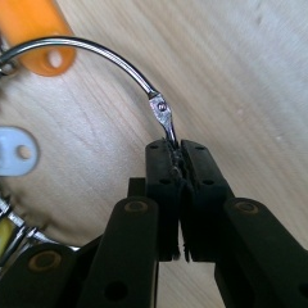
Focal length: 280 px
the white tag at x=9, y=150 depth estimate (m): 0.120
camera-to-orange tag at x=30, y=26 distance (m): 0.104
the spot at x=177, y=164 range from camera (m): 0.090
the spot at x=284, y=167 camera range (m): 0.122
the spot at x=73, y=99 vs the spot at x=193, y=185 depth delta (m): 0.035
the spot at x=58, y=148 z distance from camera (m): 0.121
